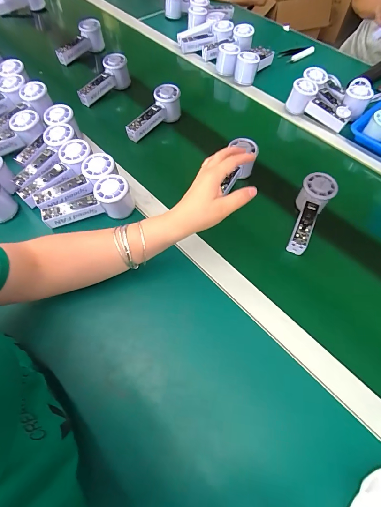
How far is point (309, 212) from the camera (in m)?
0.466
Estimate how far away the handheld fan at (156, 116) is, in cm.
61.6
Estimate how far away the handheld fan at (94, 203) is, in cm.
47.5
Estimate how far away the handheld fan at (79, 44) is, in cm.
74.8
